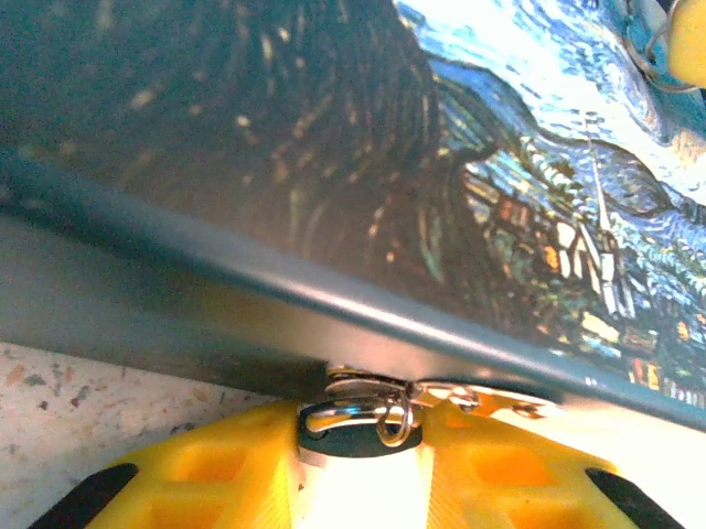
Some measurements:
the padlock seen at <354, 428> range from camera = 3.1 inches
depth of the spot at pixel <238, 425> = 3.0 inches
lens-to-spot at pixel <254, 433> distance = 2.9 inches
measured depth of the spot at pixel <89, 363> = 3.2 inches
the spot at pixel <32, 346> depth estimate = 2.9 inches
the spot at pixel <370, 425> camera range = 3.1 inches
depth reading for the spot at pixel <81, 405> = 3.2 inches
